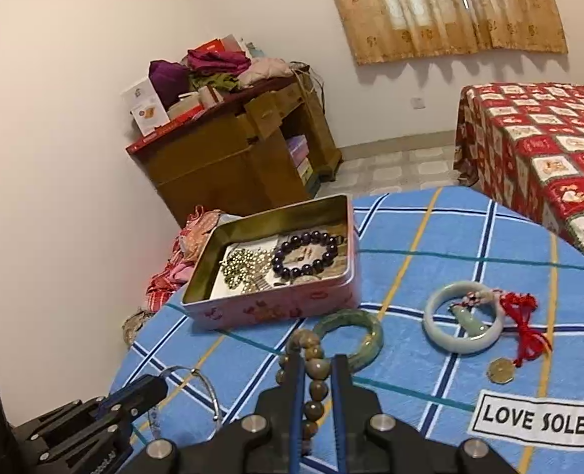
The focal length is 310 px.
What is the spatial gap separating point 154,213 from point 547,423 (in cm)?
155.1

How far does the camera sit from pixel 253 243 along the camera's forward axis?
44.9 centimetres

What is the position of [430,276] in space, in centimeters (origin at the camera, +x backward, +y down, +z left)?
(-28.0, 3.6, -13.7)

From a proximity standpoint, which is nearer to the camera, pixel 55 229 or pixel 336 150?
pixel 55 229

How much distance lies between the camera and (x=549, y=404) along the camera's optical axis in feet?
0.42

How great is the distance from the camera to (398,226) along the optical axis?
361mm

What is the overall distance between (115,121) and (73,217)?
0.51 meters

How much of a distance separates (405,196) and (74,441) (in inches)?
17.32

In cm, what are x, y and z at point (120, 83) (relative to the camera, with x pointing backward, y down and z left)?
(-122.7, -80.4, 85.7)

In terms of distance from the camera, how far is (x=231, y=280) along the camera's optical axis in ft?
1.30

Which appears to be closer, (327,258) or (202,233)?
(327,258)

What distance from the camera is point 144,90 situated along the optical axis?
1140 mm

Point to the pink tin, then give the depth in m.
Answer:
(271, 305), 0.304 m

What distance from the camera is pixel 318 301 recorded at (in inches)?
11.41

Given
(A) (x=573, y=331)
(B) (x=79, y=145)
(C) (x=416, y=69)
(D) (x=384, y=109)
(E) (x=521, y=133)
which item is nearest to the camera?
(A) (x=573, y=331)

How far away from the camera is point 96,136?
111.4cm

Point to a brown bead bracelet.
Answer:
(312, 370)

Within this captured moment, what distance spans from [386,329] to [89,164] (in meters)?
1.32

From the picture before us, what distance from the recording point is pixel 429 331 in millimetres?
225
